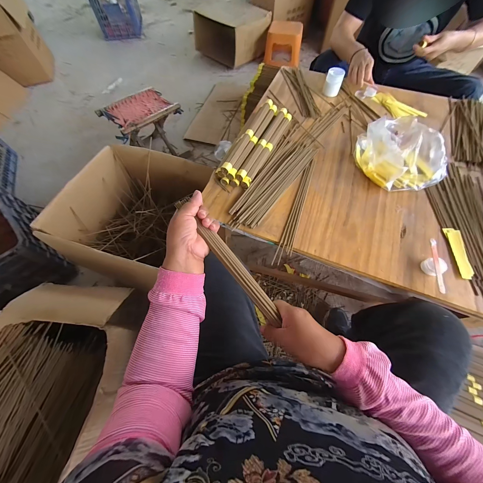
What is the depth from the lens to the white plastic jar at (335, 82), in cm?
73.5
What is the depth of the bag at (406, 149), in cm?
55.7
